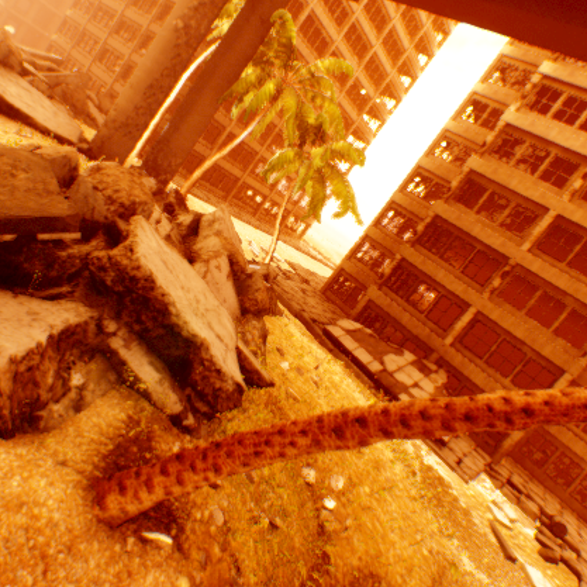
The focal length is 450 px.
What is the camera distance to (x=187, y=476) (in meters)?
4.73

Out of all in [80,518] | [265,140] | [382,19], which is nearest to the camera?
[80,518]

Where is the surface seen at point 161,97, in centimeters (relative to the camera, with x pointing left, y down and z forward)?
(602, -888, 1943)

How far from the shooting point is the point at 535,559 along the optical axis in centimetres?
1639

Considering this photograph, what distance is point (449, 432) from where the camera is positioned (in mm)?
4174

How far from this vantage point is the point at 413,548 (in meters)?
11.5

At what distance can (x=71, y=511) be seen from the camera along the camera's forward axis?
4630mm

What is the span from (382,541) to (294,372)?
4.57 meters

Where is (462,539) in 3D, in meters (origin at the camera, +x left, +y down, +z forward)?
(-5.02, 7.33, 14.46)

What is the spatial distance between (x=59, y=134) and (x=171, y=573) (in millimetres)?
17270

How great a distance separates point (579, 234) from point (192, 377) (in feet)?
71.5

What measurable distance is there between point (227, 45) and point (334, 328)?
14626mm

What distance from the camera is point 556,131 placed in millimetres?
22968

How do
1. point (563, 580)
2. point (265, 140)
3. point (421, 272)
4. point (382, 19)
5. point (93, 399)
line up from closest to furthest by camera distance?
1. point (93, 399)
2. point (563, 580)
3. point (421, 272)
4. point (265, 140)
5. point (382, 19)

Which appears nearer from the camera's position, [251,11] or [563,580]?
[563,580]

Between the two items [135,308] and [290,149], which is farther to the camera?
[290,149]

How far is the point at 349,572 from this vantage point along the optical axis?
931 cm

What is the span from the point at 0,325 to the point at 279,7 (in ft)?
69.3

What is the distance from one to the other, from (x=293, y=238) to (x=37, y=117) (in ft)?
128

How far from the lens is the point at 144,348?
6.81 metres

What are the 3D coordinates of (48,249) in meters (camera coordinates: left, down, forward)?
(4.11, -0.75, 7.29)

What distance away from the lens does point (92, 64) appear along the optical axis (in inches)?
1598
